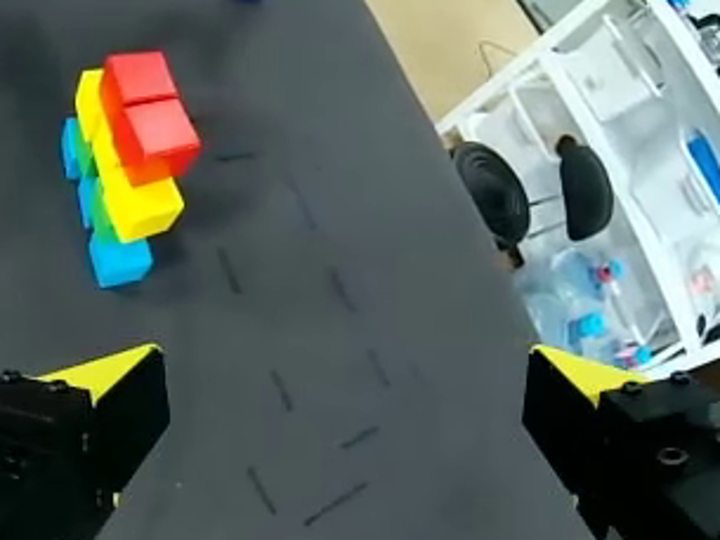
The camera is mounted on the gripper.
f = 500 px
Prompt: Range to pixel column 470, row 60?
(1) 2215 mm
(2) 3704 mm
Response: 1

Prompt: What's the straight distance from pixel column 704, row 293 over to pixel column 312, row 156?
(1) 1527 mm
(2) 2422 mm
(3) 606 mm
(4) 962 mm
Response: 1

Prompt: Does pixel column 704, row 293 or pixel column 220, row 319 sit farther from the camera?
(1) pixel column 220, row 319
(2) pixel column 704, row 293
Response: 2

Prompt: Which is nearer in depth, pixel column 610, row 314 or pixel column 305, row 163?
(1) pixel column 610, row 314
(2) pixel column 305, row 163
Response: 2

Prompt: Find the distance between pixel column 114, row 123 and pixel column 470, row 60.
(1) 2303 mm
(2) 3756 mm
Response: 1

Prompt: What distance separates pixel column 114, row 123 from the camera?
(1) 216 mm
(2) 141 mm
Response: 1

